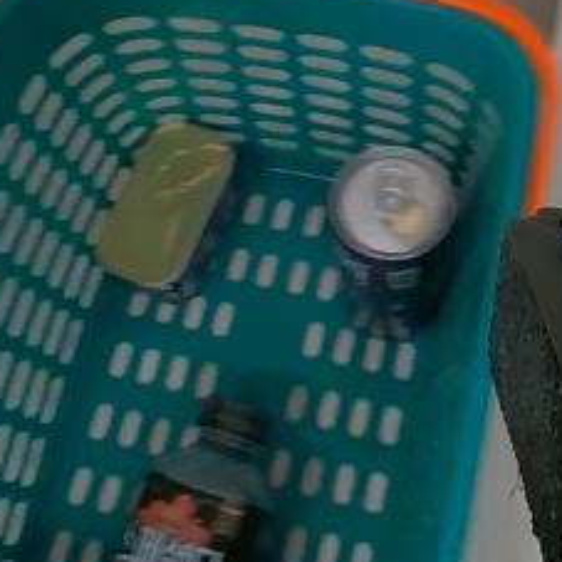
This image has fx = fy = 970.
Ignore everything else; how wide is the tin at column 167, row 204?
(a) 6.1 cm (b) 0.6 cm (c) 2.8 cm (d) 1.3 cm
a
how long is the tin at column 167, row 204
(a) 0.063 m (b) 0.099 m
b
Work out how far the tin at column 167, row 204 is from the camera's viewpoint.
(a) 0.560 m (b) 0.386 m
a
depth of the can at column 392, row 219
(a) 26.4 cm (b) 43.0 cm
b
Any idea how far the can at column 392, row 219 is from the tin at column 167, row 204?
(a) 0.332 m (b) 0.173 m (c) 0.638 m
b
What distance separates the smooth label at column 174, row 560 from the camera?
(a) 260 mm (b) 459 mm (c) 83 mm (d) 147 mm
b
